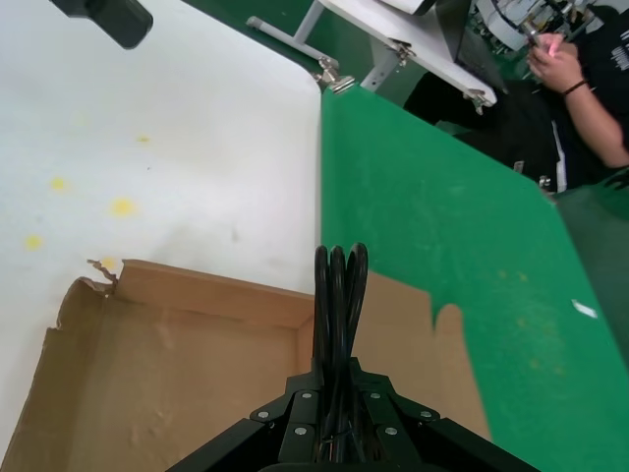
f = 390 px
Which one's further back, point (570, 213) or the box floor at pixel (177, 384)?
The more distant is point (570, 213).
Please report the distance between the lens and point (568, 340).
59.9 centimeters or so.
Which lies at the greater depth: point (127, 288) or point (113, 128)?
Point (113, 128) is more distant.
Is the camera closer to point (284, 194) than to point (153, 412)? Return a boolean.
false
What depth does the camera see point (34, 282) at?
Estimated at 29.1 centimeters.
